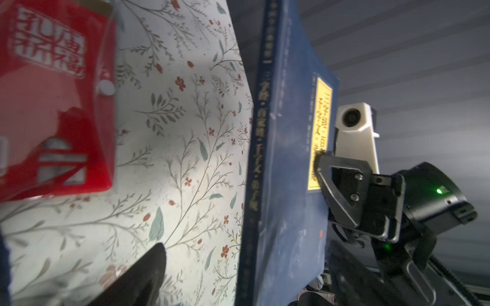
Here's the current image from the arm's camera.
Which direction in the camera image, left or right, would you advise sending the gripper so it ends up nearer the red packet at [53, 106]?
left
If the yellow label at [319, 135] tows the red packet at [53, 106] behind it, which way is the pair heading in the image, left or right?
right
